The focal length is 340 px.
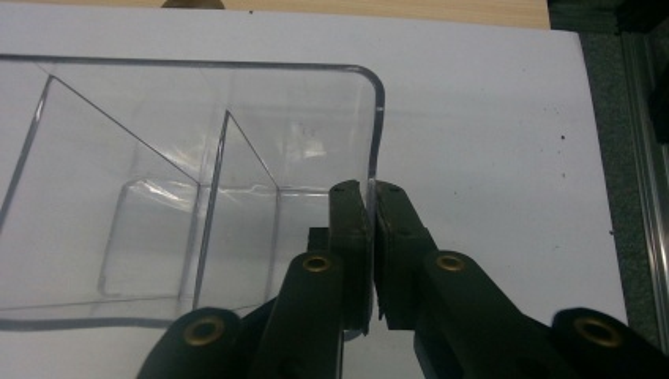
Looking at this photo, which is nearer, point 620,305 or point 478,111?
point 620,305

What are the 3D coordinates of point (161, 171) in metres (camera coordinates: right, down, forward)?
(-0.100, -0.010, 0.199)

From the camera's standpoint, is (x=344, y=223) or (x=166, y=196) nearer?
(x=344, y=223)

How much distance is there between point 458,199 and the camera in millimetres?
173

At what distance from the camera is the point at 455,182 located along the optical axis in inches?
6.94

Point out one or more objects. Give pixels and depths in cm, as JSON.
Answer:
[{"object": "box", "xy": [158, 196], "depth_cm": 19.6}]

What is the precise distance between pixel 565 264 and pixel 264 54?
0.647 feet

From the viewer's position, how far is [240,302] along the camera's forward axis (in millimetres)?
174

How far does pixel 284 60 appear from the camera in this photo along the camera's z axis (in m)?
0.204

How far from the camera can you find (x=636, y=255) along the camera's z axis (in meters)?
0.685

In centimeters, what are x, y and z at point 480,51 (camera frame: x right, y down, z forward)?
(8.6, -8.1, 20.1)

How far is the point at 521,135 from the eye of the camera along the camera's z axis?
0.183m

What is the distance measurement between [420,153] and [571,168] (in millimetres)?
77

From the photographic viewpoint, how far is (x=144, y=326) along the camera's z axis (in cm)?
16.5

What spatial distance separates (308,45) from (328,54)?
0.048ft

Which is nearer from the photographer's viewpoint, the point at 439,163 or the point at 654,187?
the point at 439,163

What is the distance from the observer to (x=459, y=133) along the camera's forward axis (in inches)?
7.27

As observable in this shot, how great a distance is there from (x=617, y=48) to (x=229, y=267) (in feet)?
3.470
